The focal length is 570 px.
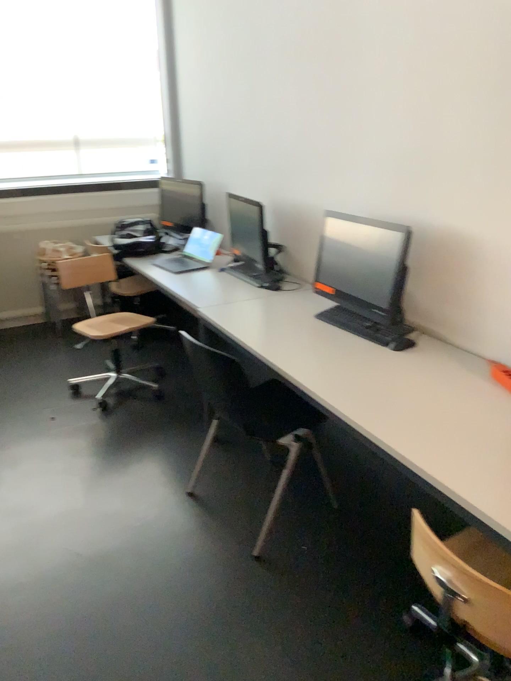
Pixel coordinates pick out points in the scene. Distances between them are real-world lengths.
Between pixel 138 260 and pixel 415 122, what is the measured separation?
2003 mm

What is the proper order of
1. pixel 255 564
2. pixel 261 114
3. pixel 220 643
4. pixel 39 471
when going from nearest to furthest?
pixel 220 643, pixel 255 564, pixel 39 471, pixel 261 114

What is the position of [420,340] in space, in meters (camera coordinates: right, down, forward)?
(0.68, 0.03, 2.32)

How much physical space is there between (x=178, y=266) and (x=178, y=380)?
0.73 meters

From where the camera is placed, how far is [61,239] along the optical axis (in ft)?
15.2

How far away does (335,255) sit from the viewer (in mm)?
2484

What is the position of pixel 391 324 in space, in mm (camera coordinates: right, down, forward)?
(557, -35, 2307)

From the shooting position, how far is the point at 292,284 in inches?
123

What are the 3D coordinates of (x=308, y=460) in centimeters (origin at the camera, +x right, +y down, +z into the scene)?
(26, 61, 274)

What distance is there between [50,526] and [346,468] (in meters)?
1.34

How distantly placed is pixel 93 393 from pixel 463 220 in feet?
7.82

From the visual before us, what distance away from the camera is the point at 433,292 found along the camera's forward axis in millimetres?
2287

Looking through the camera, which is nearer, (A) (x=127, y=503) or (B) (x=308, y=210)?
(A) (x=127, y=503)

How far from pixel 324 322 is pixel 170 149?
108 inches

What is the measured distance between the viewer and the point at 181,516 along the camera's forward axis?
2408 mm

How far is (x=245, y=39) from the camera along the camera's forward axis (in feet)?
10.8

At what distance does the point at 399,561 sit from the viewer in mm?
2135

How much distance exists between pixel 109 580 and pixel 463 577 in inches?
51.7

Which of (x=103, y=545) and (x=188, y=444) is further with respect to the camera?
(x=188, y=444)

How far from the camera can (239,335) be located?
94.6 inches

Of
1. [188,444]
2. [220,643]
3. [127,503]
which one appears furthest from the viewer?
[188,444]

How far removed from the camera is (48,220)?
4.60m

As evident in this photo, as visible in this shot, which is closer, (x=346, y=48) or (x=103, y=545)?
(x=103, y=545)
